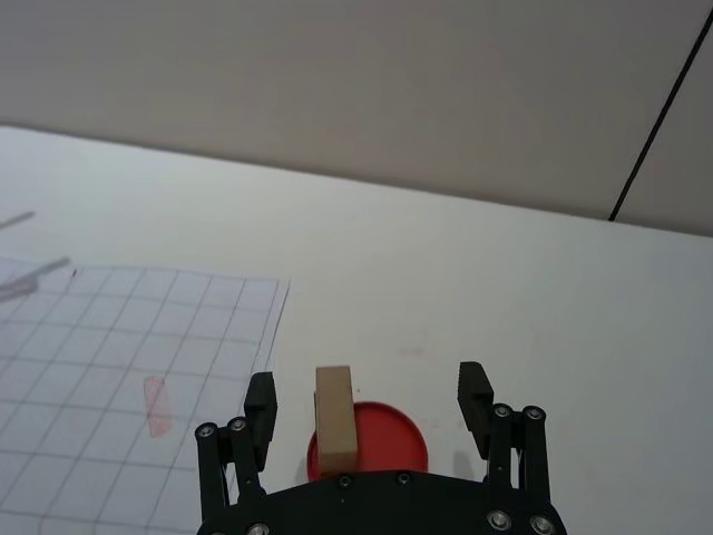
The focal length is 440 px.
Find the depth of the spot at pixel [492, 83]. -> 0.350 meters
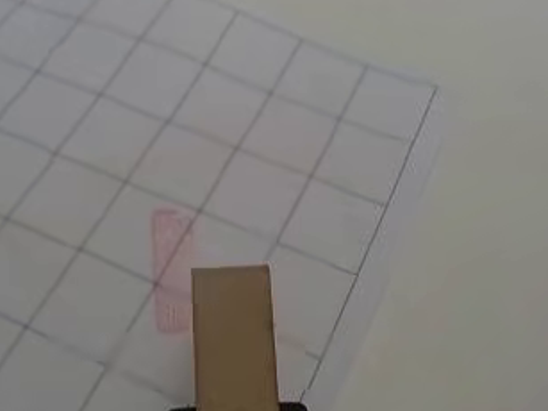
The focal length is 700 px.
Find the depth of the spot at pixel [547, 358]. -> 0.194 meters
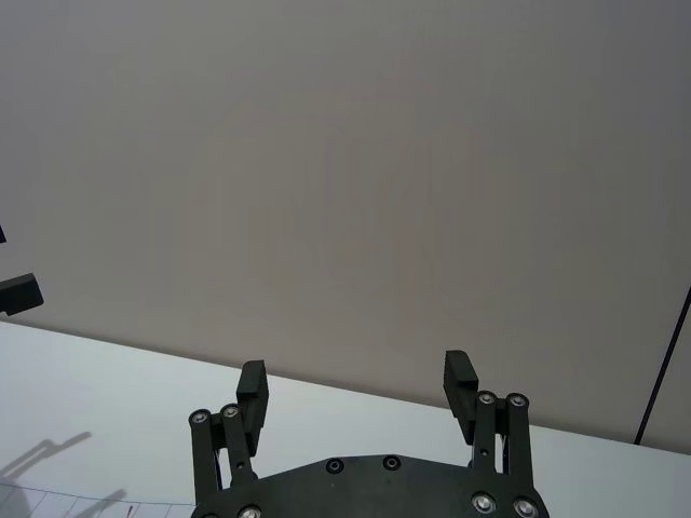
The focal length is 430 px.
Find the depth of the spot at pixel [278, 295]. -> 0.428 meters
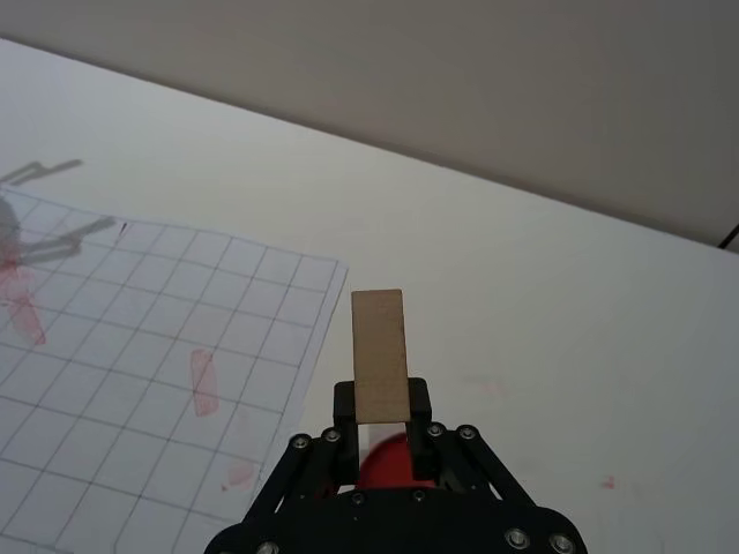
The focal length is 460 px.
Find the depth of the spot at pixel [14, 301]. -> 0.262 meters
